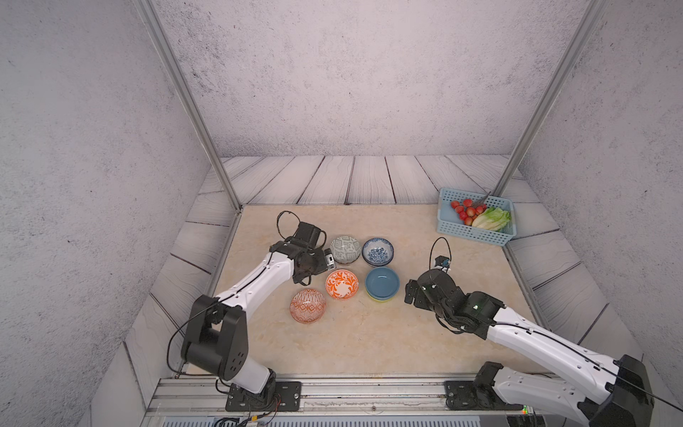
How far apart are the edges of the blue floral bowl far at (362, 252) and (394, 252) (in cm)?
12.2
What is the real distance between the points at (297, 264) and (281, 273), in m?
0.067
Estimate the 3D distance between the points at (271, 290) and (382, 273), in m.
0.466
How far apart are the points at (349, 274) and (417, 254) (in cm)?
30.0
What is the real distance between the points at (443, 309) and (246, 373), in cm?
43.7
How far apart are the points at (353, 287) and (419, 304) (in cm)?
28.9
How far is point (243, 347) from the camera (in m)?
0.470
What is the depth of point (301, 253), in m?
0.637
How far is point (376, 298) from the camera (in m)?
0.883
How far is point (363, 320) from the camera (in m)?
0.896
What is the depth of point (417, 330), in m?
0.874
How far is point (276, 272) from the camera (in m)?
0.563
